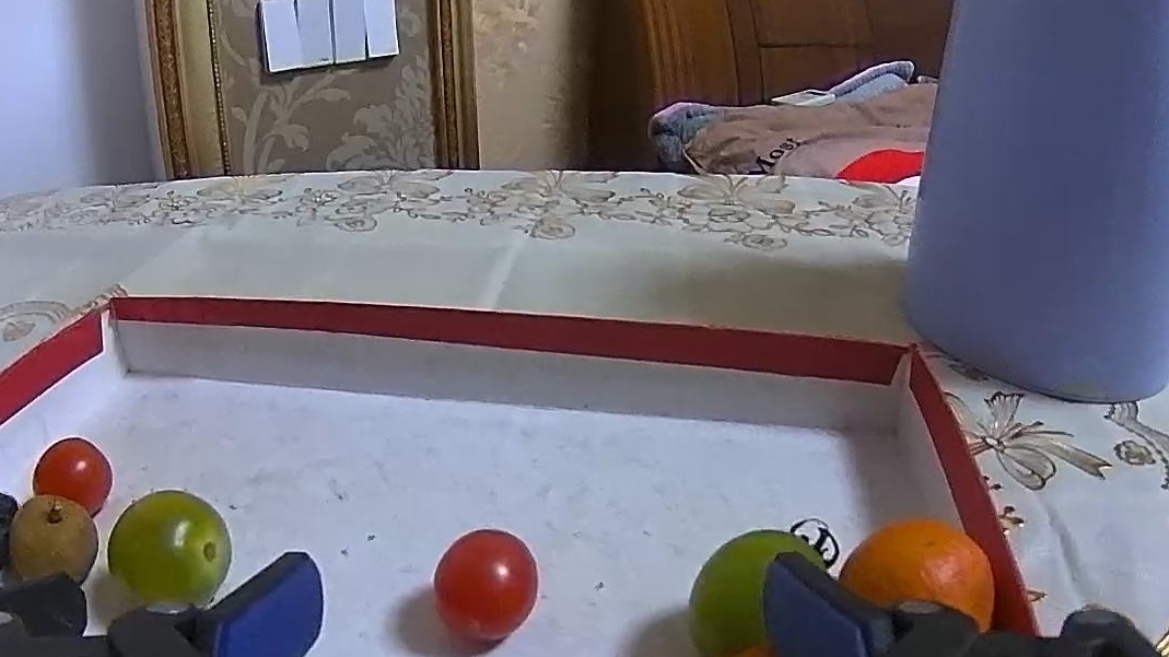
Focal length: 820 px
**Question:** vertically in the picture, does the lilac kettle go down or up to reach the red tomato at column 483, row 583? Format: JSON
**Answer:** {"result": "down"}

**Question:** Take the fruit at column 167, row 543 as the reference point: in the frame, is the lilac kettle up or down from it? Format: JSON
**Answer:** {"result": "up"}

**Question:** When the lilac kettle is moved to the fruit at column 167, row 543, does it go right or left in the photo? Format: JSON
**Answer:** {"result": "left"}

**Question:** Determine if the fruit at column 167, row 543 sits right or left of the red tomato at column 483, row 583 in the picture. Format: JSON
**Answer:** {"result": "left"}

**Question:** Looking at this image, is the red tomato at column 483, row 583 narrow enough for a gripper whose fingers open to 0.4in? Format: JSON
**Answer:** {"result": false}

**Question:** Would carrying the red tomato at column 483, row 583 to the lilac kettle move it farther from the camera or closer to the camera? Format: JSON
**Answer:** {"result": "farther"}

